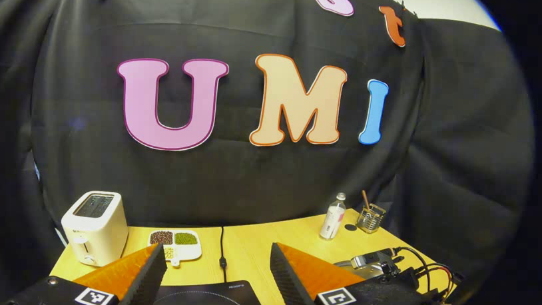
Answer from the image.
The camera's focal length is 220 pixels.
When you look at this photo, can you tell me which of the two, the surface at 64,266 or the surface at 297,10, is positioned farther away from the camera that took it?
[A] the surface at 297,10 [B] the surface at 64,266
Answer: [A] the surface at 297,10
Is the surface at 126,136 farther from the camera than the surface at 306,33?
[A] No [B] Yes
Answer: [A] No
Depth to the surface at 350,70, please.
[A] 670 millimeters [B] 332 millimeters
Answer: [A] 670 millimeters
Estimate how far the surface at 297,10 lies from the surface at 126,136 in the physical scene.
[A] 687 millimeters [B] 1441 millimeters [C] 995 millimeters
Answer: [A] 687 millimeters
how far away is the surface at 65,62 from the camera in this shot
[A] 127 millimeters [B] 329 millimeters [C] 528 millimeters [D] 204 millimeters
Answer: [B] 329 millimeters
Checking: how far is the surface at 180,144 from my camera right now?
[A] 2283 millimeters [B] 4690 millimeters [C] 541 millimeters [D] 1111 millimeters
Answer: [C] 541 millimeters
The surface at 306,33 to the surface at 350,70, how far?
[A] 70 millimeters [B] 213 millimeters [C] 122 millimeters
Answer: [B] 213 millimeters
